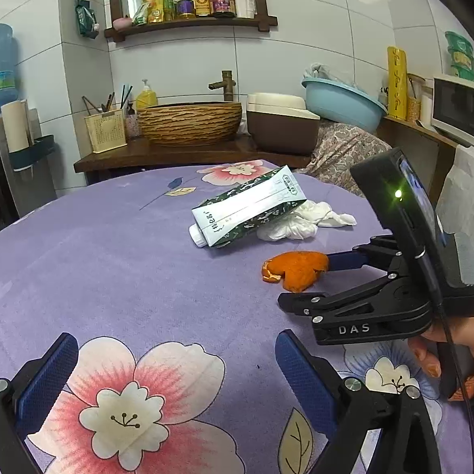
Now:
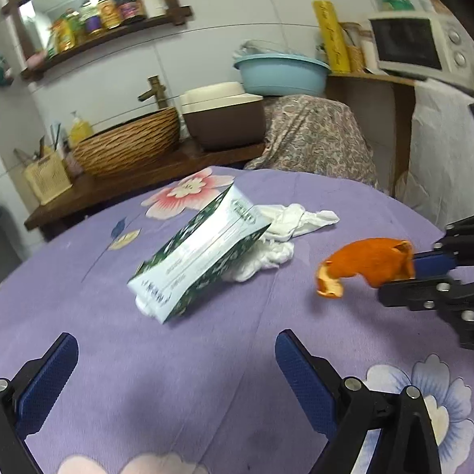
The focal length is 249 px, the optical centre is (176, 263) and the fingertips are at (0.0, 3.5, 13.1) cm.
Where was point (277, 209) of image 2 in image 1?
[310, 202]
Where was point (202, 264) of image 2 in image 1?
[252, 211]
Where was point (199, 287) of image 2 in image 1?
[246, 226]
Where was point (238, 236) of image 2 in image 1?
[282, 199]
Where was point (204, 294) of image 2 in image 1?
[243, 241]
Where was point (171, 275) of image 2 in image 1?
[227, 212]
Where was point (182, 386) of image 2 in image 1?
[213, 297]
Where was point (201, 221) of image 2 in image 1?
[258, 182]
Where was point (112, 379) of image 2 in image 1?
[153, 281]
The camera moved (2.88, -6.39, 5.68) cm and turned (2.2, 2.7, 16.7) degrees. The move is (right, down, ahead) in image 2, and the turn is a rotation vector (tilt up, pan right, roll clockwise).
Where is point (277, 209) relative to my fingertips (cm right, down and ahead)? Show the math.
Same point in image 1: (310, 202)
Lens distortion: too large to triangulate
Depth ~ 27.9 cm
Right of the camera ~ 12.2 cm
Down from the camera ~ -6.6 cm
From the fingertips = (right, down, depth) - fingertips = (12.2, -6.6, 27.9) - (0.0, 3.5, 13.1) = (12.2, -10.1, 14.8) cm
Between the fingers? no
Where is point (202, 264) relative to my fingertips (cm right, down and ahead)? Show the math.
Same point in image 1: (252, 211)
Lens distortion: too large to triangulate
Depth ~ 19.2 cm
Right of the camera = (x - centre x) * depth / focal length = (202 - 176) * 19.2 / 249 = 2.0 cm
Down from the camera = (y - centre y) * depth / focal length = (264 - 263) * 19.2 / 249 = 0.1 cm
From the fingertips = (right, down, depth) - fingertips = (2.0, 0.1, 19.2) - (0.0, 3.5, 13.1) = (2.0, -3.4, 6.1) cm
Between the fingers? no
